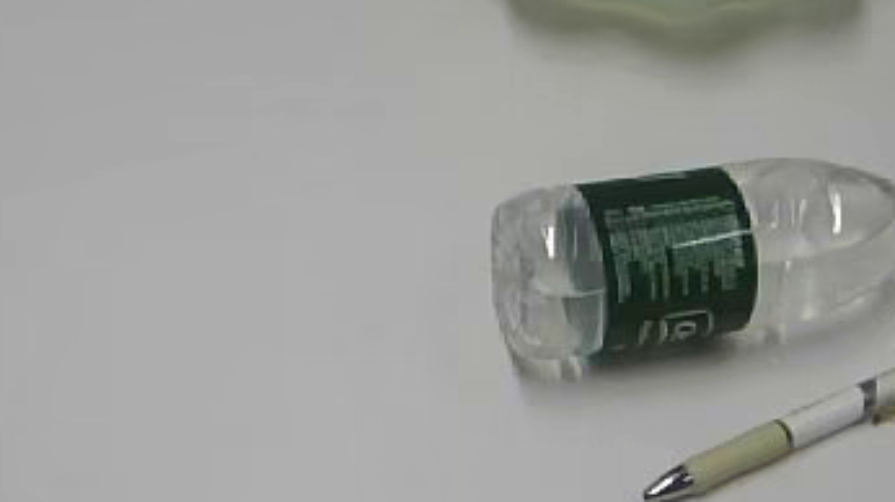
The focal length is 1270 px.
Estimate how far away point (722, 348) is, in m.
0.457
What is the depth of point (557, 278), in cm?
41.3
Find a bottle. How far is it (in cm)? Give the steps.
Pixel: (748, 247)
Edges: (729, 167), (749, 329)
Size in the image = sqrt((749 - 729)**2 + (329 - 167)**2) = 163 px
Physical size ~ 5.6 cm
Distance = focal length * physical size / size in the image = 1270 * 5.6 / 163 = 43.6 cm
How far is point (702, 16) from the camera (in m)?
0.570
